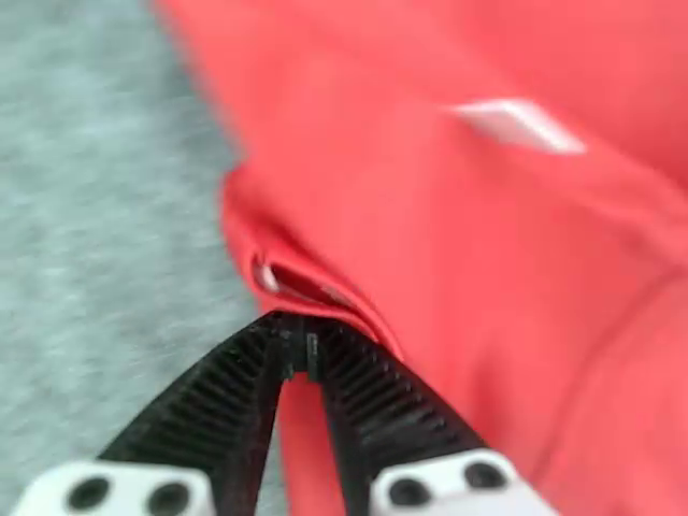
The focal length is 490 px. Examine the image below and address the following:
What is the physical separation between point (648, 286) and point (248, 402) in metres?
0.111

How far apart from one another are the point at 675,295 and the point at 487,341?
52 mm

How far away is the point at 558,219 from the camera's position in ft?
0.425

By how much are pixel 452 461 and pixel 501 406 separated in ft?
0.240

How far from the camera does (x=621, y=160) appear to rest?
12.3cm

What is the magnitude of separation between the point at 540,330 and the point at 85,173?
0.126 m

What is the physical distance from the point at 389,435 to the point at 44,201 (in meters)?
0.098

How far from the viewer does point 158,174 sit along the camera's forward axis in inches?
4.67

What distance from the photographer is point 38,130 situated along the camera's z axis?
113 mm

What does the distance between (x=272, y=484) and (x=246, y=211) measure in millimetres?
95

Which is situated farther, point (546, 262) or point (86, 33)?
point (546, 262)

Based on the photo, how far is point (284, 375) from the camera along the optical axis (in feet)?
0.388

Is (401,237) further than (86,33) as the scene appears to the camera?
Yes

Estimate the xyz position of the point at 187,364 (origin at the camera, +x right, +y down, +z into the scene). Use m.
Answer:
(-0.044, 0.033, 0.142)

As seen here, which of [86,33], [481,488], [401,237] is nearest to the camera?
[481,488]

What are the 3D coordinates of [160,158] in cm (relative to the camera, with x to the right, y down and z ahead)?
(-4.2, -2.2, 11.7)

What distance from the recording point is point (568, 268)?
13.3 cm

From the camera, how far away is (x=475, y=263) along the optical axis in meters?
0.134

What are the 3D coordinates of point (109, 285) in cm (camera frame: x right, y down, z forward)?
(-6.1, 0.9, 13.0)

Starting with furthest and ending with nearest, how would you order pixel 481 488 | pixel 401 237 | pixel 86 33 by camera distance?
pixel 401 237
pixel 86 33
pixel 481 488

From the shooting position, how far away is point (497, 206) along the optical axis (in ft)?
0.424

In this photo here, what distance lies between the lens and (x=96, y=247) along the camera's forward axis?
12.5 centimetres
